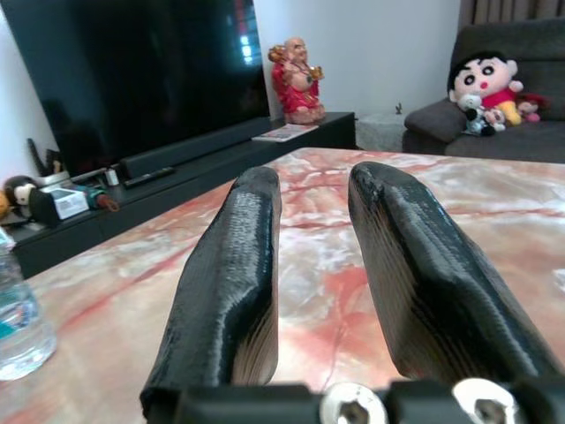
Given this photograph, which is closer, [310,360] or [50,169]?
[310,360]

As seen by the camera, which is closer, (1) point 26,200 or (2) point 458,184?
(2) point 458,184

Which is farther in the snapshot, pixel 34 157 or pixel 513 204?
pixel 34 157

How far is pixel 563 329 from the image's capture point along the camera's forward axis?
0.261 meters

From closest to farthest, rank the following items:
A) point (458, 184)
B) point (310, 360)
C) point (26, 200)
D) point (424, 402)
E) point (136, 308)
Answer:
point (424, 402) < point (310, 360) < point (136, 308) < point (458, 184) < point (26, 200)

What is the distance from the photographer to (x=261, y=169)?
0.303ft

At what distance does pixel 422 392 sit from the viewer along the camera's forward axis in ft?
0.186

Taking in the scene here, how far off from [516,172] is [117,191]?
1140 millimetres

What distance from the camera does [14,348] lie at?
290mm

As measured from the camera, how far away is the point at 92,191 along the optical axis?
1096 millimetres

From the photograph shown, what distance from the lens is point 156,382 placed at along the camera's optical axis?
61mm

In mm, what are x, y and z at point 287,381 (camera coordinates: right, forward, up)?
(4, 252, -122)

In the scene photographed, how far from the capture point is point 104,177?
128.9 centimetres

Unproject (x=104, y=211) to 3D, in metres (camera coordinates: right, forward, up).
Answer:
(-0.534, 1.084, -0.012)

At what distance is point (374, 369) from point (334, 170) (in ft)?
1.450

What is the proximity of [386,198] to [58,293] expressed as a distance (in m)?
0.445

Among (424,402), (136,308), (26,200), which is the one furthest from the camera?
(26,200)

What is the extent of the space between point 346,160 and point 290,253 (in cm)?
34.5

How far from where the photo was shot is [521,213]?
1.380 ft

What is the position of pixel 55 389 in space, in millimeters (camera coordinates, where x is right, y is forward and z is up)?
(-175, 279, -141)

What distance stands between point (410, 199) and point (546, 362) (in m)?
0.036

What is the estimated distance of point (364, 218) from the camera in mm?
82

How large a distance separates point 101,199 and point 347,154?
76.6 cm
